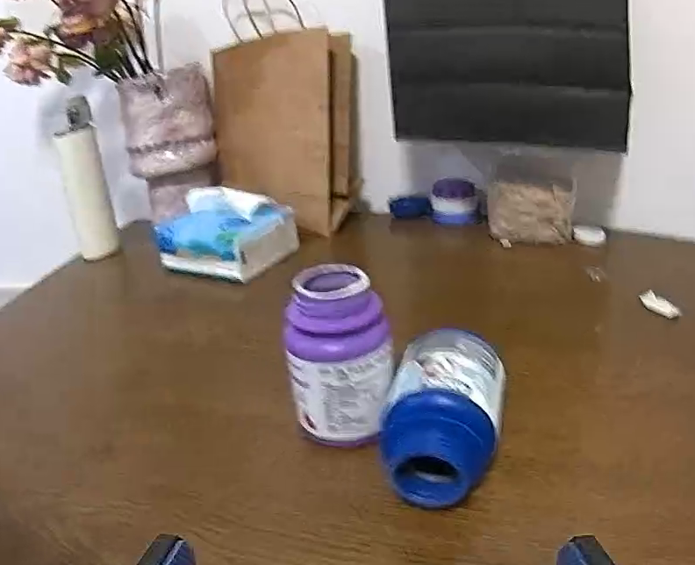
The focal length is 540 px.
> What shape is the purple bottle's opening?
The purple bottle's opening is round.
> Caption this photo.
Two open bottles on a wooden table
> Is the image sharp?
No, it looks somewhat soft and blurry.
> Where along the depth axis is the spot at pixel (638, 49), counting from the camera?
Approximately 541 millimetres
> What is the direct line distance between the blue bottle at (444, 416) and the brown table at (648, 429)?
Approximately 160 millimetres
